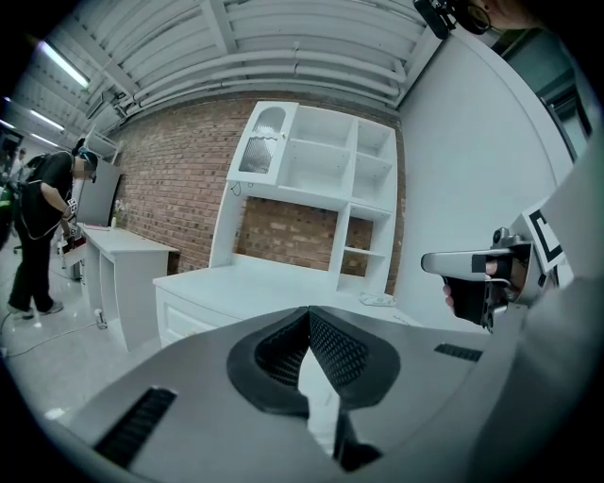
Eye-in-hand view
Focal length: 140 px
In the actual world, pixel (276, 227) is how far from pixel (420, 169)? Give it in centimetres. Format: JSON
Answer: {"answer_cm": 125.0}
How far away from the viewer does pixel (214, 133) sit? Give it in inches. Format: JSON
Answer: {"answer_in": 41.0}
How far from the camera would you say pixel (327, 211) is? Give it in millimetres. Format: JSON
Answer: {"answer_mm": 1042}
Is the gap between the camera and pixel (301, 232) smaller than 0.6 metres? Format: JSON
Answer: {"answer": false}
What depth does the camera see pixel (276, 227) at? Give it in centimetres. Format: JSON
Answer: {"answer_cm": 102.4}
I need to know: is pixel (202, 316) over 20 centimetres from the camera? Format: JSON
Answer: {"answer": true}
